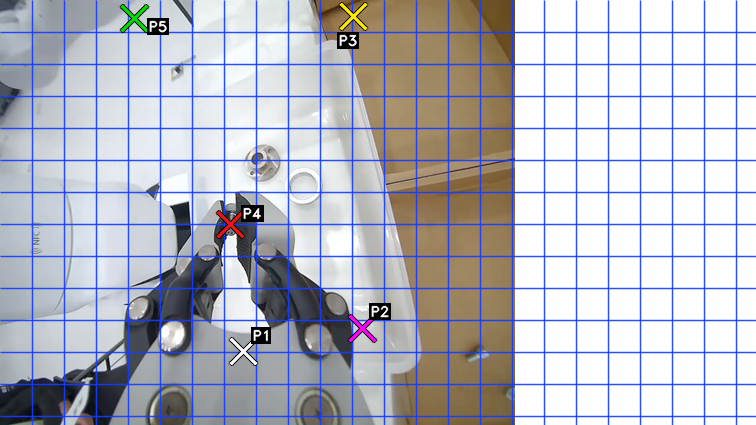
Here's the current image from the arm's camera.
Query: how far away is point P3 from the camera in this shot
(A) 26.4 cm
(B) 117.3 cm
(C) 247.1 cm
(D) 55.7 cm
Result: A
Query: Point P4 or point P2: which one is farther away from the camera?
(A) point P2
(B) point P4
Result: A
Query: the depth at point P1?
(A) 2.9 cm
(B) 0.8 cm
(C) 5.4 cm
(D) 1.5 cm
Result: C
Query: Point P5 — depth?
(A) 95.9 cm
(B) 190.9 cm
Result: B
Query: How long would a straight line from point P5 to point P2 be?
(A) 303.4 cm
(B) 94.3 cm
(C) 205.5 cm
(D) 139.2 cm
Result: A
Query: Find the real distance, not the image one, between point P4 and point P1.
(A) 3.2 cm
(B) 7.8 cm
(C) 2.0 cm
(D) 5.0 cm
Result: B
